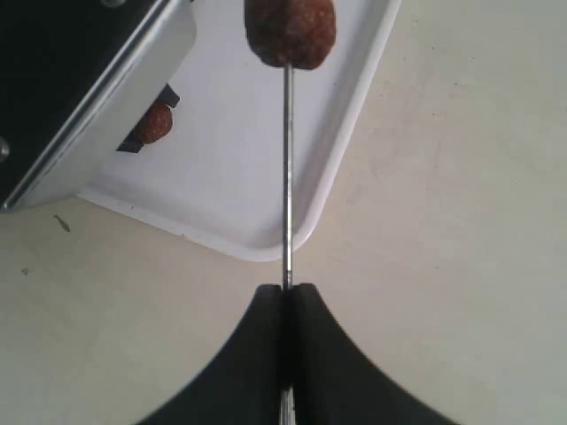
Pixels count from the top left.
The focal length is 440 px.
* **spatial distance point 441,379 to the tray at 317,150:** 126 mm.
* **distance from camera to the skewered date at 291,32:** 99 mm.
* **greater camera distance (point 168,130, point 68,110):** Point 168,130.
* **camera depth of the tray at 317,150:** 235 mm.
